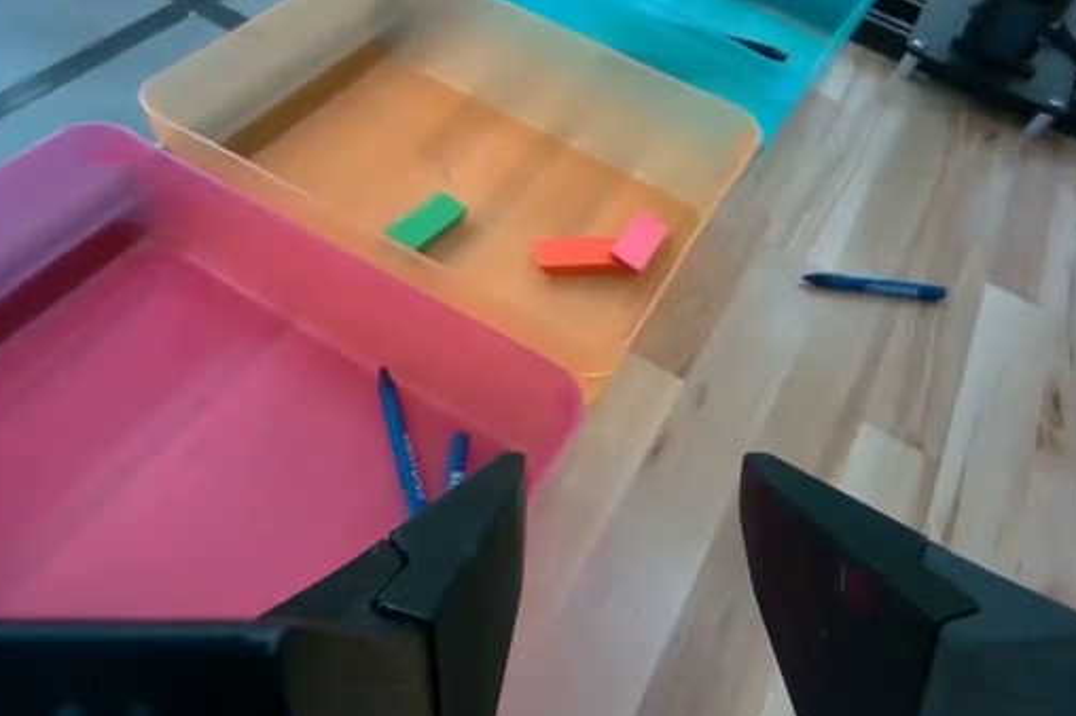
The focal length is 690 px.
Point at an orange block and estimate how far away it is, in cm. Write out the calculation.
Pixel: (566, 255)
Edge pixels: (534, 255), (611, 255)
Size in the image = 611 - 534 = 77 px
Physical size ≈ 4.1 cm
Depth = focal length · physical size / size in the image = 690 · 4.1 / 77 = 36.7 cm
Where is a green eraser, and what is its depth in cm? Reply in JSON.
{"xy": [439, 212], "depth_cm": 36.8}
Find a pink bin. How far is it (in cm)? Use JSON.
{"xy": [151, 339], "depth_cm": 31.2}
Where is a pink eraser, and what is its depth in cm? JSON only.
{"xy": [642, 236], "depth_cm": 37.8}
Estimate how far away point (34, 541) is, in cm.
26.1
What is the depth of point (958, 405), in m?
0.361
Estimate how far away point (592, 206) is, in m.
0.399
